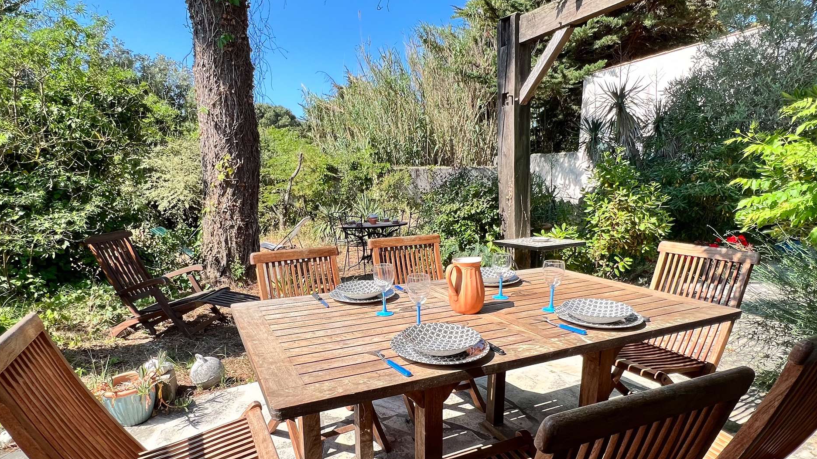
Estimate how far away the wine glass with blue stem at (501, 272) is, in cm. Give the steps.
Edges: (500, 253), (500, 300)
Real size ≈ 25.7 cm
Size in the image = 300 − 253 = 47 px
Focal length ≈ 440 px
Depth = focal length × real size / size in the image = 440 × 25.7 / 47 = 240.6 cm
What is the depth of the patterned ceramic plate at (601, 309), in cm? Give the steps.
Edges: (559, 307), (632, 313)
Real size ≈ 30.2 cm
Size in the image = √((632 − 559)² + (313 − 307)²) = 73 px
Depth = focal length × real size / size in the image = 440 × 30.2 / 73 = 182.0 cm
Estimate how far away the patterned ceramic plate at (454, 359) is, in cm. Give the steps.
Edges: (390, 347), (487, 353)
Real size ≈ 32.1 cm
Size in the image = √((487 − 390)² + (353 − 347)²) = 97 px
Depth = focal length × real size / size in the image = 440 × 32.1 / 97 = 145.6 cm
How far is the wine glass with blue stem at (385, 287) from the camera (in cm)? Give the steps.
Edges: (384, 262), (384, 316)
Real size ≈ 24.8 cm
Size in the image = 316 − 262 = 54 px
Depth = focal length × real size / size in the image = 440 × 24.8 / 54 = 202.1 cm
